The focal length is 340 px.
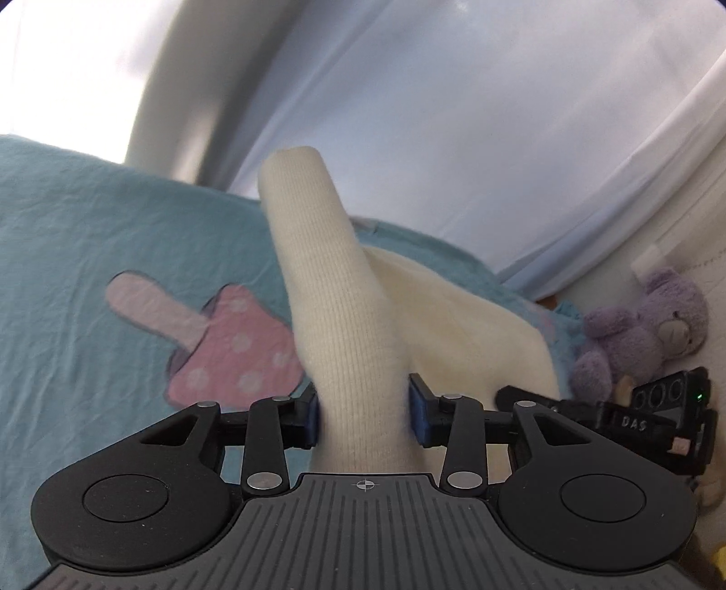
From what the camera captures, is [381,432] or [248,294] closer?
[381,432]

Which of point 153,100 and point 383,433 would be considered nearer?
point 383,433

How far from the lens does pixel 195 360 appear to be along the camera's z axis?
0.669 feet

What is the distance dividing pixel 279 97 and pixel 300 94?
0.023 m

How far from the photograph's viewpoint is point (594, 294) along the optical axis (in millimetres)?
672

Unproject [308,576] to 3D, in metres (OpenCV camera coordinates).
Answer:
(-0.008, 0.042, 0.037)

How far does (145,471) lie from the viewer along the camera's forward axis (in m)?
0.055

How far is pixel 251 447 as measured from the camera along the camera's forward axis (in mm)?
72

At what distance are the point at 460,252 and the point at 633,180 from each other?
1.374 feet

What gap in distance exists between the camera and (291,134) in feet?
1.189

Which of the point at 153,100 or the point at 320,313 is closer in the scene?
the point at 320,313

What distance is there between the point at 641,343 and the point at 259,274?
2.111 ft

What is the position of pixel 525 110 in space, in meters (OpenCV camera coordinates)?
(0.225, -0.256, 0.381)

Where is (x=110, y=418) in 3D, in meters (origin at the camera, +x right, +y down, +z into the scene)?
(-0.149, 0.072, 0.149)

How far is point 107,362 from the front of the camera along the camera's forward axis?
0.546 feet

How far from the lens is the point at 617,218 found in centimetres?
60.9

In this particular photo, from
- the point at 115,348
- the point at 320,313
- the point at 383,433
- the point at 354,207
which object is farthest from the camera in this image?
the point at 354,207

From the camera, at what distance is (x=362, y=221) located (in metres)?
0.456

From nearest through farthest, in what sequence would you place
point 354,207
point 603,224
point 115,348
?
1. point 115,348
2. point 354,207
3. point 603,224

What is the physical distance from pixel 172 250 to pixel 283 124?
0.657ft

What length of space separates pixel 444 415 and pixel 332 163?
0.384 metres

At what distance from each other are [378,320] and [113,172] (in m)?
0.286

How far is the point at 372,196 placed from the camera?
1.578 ft
